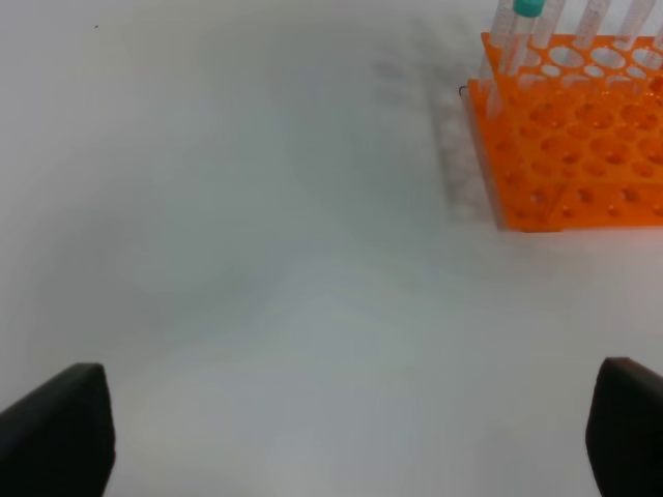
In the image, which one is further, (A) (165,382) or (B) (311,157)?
(B) (311,157)

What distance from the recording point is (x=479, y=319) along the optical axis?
439 mm

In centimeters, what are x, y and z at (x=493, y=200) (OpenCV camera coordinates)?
(12.6, -4.2, 50.8)

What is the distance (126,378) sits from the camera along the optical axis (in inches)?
15.34

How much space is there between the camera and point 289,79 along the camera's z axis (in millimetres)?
574

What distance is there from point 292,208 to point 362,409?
6.59 inches

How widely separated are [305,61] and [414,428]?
14.18 inches

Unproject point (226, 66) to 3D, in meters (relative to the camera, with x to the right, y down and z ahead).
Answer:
(-0.102, -0.170, 0.576)

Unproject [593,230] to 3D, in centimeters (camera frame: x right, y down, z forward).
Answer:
(20.2, -1.8, 50.1)

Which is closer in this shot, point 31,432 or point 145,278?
point 31,432

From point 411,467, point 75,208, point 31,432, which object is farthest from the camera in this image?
point 75,208

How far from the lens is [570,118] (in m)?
0.489

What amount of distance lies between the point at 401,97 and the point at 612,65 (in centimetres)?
18.4

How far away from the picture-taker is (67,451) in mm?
105

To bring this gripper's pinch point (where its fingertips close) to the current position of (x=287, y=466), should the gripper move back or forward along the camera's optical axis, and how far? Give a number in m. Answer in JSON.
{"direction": "forward", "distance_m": 0.243}

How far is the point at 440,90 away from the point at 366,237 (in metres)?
0.192

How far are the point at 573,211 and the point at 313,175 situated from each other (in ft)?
0.671

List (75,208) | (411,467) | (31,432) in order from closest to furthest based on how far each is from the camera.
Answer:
(31,432) < (411,467) < (75,208)

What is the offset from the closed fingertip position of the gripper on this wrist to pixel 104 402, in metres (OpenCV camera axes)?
(-0.047, -0.002, -0.005)

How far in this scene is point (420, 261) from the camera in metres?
0.464

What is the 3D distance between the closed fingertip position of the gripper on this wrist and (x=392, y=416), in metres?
0.278

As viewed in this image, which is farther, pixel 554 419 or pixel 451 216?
pixel 451 216

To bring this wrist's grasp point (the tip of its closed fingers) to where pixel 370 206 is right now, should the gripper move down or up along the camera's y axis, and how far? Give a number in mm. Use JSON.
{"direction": "up", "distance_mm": 66}

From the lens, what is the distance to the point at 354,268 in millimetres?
455

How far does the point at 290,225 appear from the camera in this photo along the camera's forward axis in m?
0.473

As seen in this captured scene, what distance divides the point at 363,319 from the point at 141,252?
164mm

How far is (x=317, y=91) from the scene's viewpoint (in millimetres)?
567
